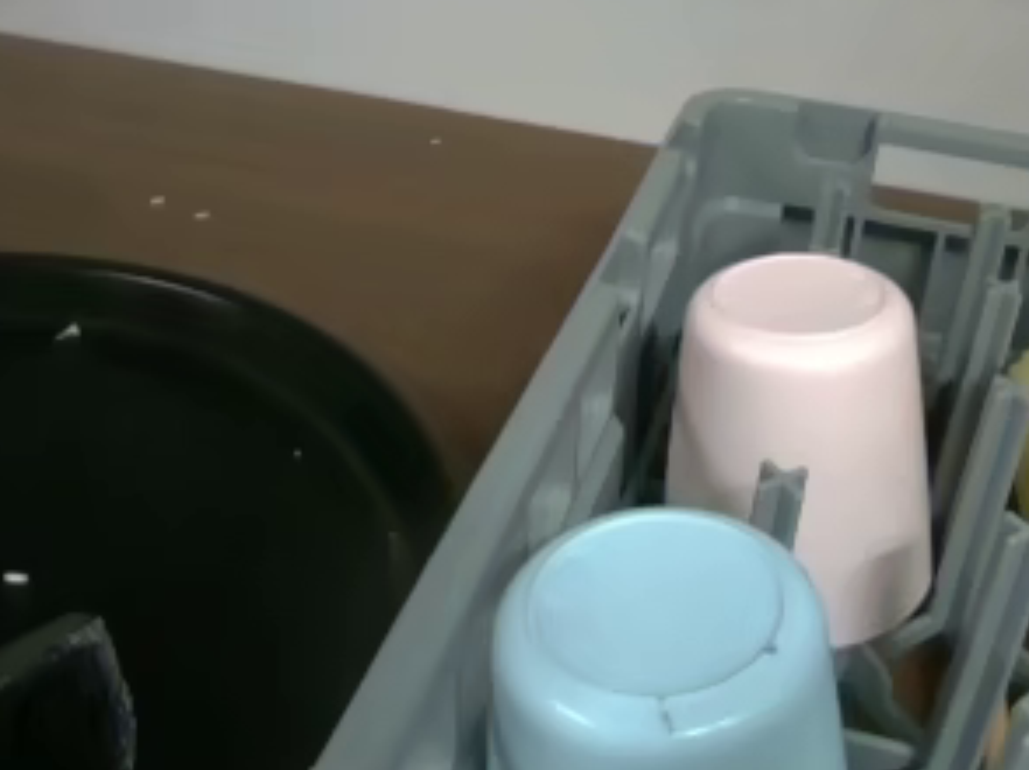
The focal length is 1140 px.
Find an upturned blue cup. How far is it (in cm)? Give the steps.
Location: (670, 691)
Opposite edges: (491, 701), (838, 701)
Apparent size = 838 - 491 = 347 px
Actual size ≈ 5.7 cm
Depth = focal length · actual size / apparent size = 1140 · 5.7 / 347 = 18.7 cm
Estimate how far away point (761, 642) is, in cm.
18.5
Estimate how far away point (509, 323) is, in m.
0.46
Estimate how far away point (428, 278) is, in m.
0.49
